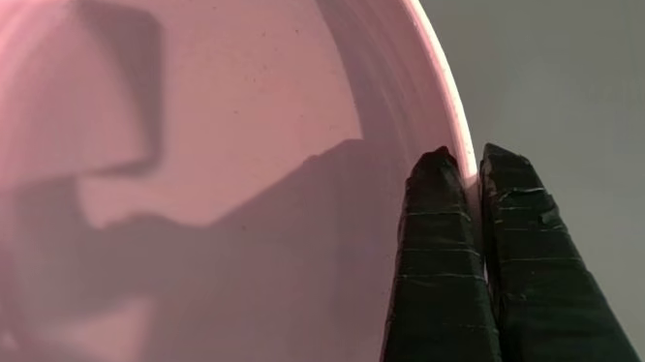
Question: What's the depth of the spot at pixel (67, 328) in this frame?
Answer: 21.2 cm

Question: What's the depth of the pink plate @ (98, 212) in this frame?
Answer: 20.9 cm

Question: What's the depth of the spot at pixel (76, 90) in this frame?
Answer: 20.8 cm

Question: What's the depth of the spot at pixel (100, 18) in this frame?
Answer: 20.0 cm

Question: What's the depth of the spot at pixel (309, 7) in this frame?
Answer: 16.2 cm

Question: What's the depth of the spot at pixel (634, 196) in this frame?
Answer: 27.6 cm

